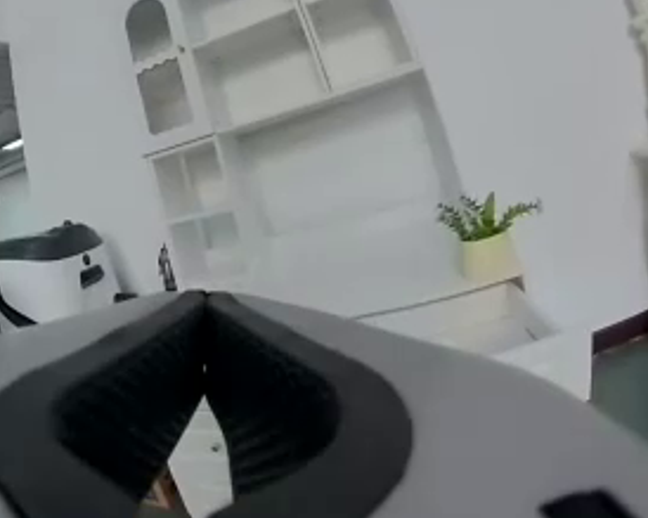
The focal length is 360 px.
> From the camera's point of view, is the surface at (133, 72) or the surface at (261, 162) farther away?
surface at (261, 162)
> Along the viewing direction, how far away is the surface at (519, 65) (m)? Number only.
1.16
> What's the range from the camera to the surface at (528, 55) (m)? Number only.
1.14
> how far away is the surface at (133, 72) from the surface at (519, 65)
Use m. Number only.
1.42
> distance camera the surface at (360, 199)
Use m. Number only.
1.39
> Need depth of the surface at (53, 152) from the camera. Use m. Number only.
1.52
